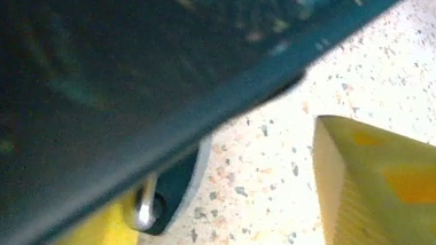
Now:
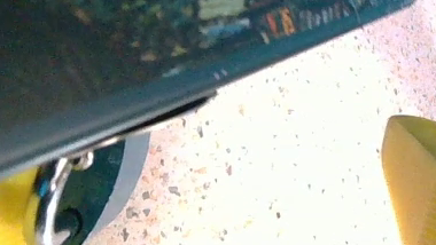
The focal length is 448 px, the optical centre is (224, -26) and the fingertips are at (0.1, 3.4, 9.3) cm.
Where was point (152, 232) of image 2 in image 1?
[220, 234]
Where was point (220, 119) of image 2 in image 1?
[284, 118]
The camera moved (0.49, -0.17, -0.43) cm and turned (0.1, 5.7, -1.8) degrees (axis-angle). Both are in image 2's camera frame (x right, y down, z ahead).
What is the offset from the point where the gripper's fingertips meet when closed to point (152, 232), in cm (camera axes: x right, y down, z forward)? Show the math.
In image 1: (220, 234)
Lens distortion: small, but the point shifts too little to triangulate reliably
Estimated depth ~ 11.6 cm
Right of the camera = (x - centre x) * depth / focal length = (152 - 224) * 11.6 / 448 = -1.9 cm
Down from the camera = (y - centre y) * depth / focal length = (232 - (-26)) * 11.6 / 448 = 6.7 cm
Offset = (right, down, depth) - fingertips = (-1.9, 6.7, 11.6) - (0.1, 3.4, 9.3) = (-2.0, 3.3, 2.3) cm
If I closed now, would that point be between the fingertips? no
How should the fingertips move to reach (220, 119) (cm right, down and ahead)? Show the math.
In image 1: (284, 118)
Lens distortion: small
With the camera's turn undone = (284, 118) rotated by (-0.1, -5.7, 1.8) degrees = (235, 119)
Parallax in x = 235 - 220 = 15 px
Pixels from centre = 235 - 224 = 11 px
Depth = (focal length * move right - pixels from centre * move ahead) / parallax = (448 * 0.49 - 11 * (-0.43)) / 15 = (219.52 - (-4.73)) / 15 = 224.25 / 15 = 14.9 cm
Right of the camera = (x - centre x) * depth / focal length = (220 - 224) * 14.9 / 448 = -0.1 cm
Down from the camera = (y - centre y) * depth / focal length = (119 - (-26)) * 14.9 / 448 = 4.8 cm
Offset = (right, down, depth) - fingertips = (-0.1, 4.8, 14.9) - (0.1, 3.4, 9.3) = (-0.2, 1.4, 5.6) cm
If I closed now, would that point be between the fingertips? no
